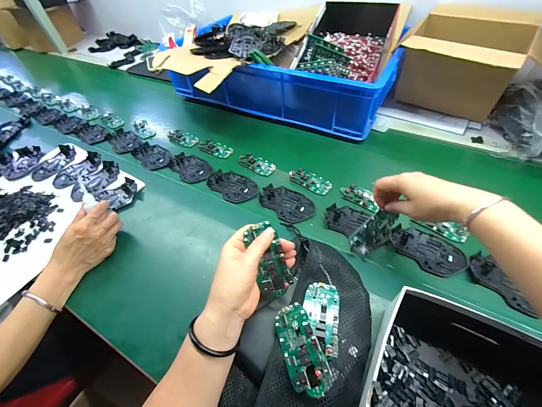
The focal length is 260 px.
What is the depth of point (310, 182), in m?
0.559
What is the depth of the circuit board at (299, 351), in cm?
30.4
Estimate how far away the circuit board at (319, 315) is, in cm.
32.7
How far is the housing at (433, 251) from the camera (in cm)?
43.6
